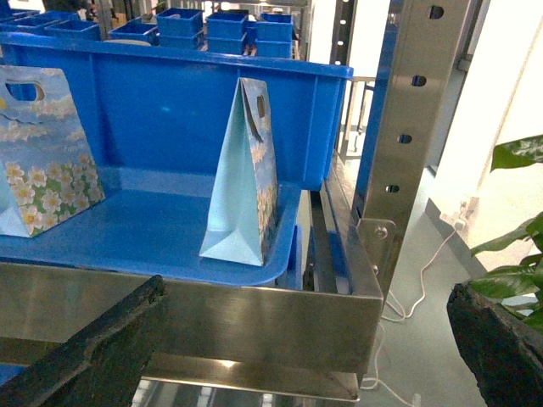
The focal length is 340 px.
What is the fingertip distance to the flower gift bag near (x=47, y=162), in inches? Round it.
14 inches
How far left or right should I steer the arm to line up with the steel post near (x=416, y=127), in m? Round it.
0.11 meters right
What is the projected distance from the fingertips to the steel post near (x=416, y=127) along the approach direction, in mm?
218 millimeters
